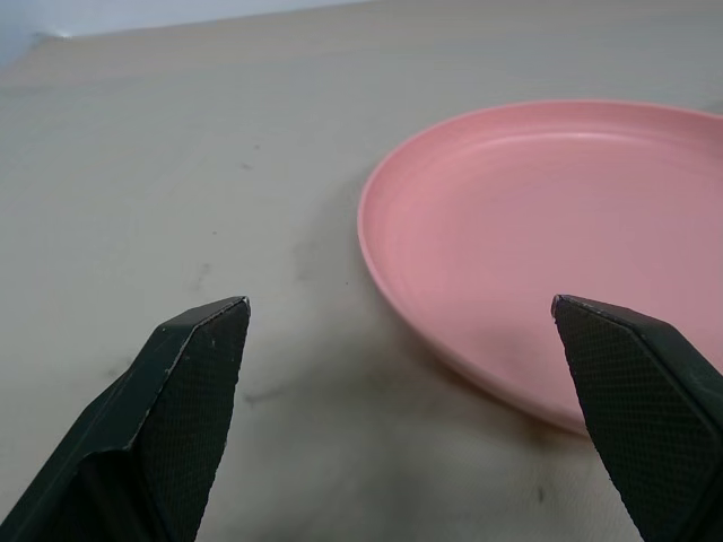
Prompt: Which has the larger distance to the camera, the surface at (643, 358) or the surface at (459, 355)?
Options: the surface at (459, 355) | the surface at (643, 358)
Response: the surface at (459, 355)

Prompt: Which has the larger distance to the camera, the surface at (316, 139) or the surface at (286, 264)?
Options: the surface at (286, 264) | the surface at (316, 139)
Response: the surface at (316, 139)

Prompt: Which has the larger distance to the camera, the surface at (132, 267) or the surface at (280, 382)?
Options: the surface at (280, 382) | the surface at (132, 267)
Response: the surface at (132, 267)

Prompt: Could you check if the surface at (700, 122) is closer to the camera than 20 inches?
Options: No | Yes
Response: Yes

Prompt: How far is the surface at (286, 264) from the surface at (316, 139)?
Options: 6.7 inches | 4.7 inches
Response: 4.7 inches

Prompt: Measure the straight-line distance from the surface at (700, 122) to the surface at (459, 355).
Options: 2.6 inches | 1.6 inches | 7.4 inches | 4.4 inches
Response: 7.4 inches

